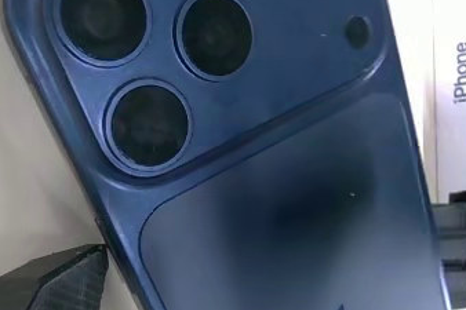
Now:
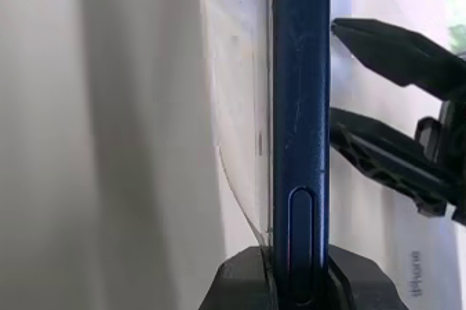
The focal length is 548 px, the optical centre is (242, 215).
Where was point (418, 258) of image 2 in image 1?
[465, 52]
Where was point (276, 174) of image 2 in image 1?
moved
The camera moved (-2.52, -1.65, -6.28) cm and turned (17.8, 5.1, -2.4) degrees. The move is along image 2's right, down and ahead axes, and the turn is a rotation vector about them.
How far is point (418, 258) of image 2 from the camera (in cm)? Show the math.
Same point in image 1: (465, 52)
Lens distortion: small
Corrected for the turn = (465, 52) rotated by (-17.8, -5.1, 2.4) degrees = (405, 237)
Parallax in y = 237 - 258 = -21 px
Pixels from centre = 237 - 215 = 22 px
Depth = (focal length * move down - pixels from centre * move ahead) / parallax = (548 * (-1.65) - 22 * (-6.28)) / (-21) = (-904.2 - (-138.16)) / (-21) = -766.04 / (-21) = 36.5 cm
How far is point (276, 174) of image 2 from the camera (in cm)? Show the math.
Same point in image 1: it moved, so can't triangulate
Depth by eye ≈ 8.1 cm
